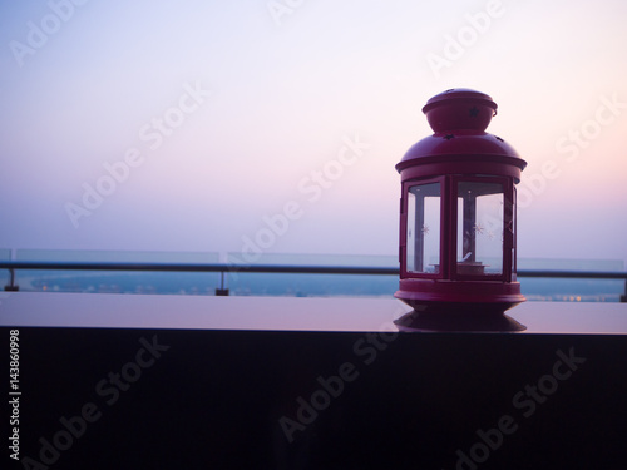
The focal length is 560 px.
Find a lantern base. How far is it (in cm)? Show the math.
Pixel: (459, 296)
Edges: (394, 295), (524, 298)
Size in the image = √((524 - 394)² + (298 - 295)²) = 130 px
True size ≈ 11.5 cm
Depth = focal length × true size / size in the image = 560 × 11.5 / 130 = 49.5 cm
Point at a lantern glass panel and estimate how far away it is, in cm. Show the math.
Pixel: (479, 228)
Edges: (479, 275), (480, 182)
Size in the image = √((480 - 479)² + (275 - 182)²) = 93 px
True size ≈ 9.3 cm
Depth = focal length × true size / size in the image = 560 × 9.3 / 93 = 56.0 cm
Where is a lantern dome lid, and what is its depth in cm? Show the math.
Pixel: (460, 132)
Edges: (405, 153), (511, 146)
Size in the image = √((511 - 405)² + (153 - 146)²) = 106 px
True size ≈ 10.2 cm
Depth = focal length × true size / size in the image = 560 × 10.2 / 106 = 53.9 cm
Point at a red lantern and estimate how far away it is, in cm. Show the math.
Pixel: (458, 211)
Edges: (458, 311), (460, 88)
Size in the image = √((460 - 458)² + (311 - 88)²) = 223 px
True size ≈ 20.9 cm
Depth = focal length × true size / size in the image = 560 × 20.9 / 223 = 52.5 cm
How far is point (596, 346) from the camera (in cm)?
40.9
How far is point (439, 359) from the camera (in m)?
0.405
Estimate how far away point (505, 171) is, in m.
0.517
